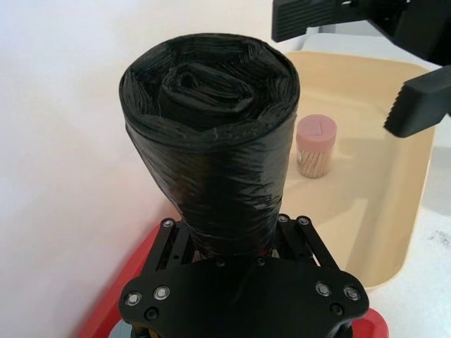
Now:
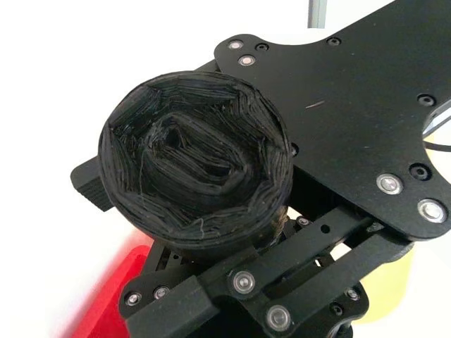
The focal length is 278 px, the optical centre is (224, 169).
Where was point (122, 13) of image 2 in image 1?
[155, 16]
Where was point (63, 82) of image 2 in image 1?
[107, 73]
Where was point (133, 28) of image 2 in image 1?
[163, 29]
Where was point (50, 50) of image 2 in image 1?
[99, 46]
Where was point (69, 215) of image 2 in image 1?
[106, 190]
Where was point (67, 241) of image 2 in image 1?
[103, 213]
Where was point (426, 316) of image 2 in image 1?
[425, 293]
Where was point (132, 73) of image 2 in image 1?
hidden
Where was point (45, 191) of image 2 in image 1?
[89, 167]
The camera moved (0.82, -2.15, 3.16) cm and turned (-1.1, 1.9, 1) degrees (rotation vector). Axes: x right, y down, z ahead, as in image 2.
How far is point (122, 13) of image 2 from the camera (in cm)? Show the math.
Same point in image 1: (155, 16)
Lens distortion: small
Without the rotation = (155, 16) rotated by (1.1, -1.9, -1) degrees = (142, 9)
Disparity in x = 142 − 122 = 20 px
Pixels from centre = 142 − 224 = -82 px
Depth = (focal length × move right − pixels from centre × move ahead) ÷ disparity = (278 × 0.82 − (-82) × 3.16) ÷ 20 = (227.96 − (-259.12)) ÷ 20 = 487.08 ÷ 20 = 24.4 cm
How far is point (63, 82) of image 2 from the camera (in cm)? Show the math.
Same point in image 1: (107, 73)
Lens distortion: small
Without the rotation = (107, 73) rotated by (1.1, -1.9, -1) degrees = (93, 68)
Disparity in x = 93 − 63 = 30 px
Pixels from centre = 93 − 224 = -131 px
Depth = (focal length × move right − pixels from centre × move ahead) ÷ disparity = (278 × 0.82 − (-131) × 3.16) ÷ 30 = (227.96 − (-413.96)) ÷ 30 = 641.92 ÷ 30 = 21.4 cm
